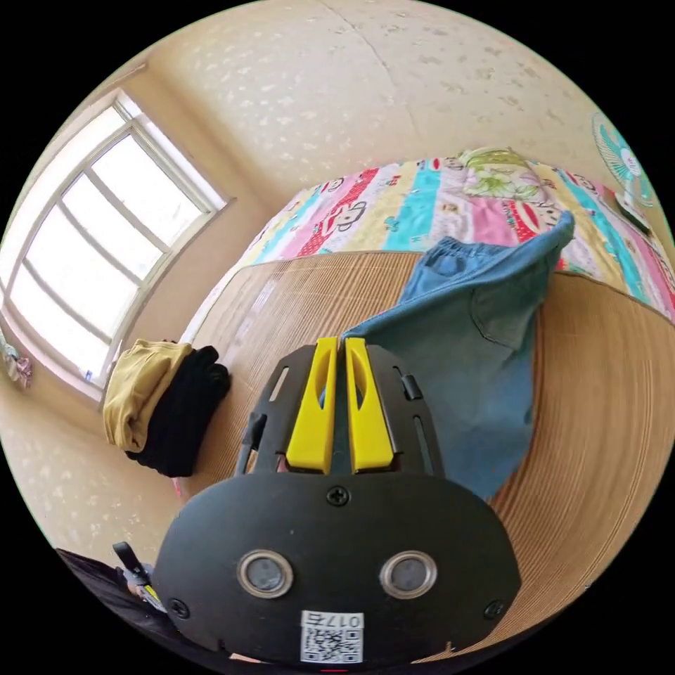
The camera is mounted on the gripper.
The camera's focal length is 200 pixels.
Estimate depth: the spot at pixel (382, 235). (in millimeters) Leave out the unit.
521
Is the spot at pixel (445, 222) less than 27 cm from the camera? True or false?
False
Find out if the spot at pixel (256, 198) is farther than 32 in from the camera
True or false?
True
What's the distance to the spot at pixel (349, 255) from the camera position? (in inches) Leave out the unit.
21.0
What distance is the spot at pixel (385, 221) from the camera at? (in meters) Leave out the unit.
0.550
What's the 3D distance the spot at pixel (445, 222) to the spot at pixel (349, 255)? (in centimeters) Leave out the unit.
29.3
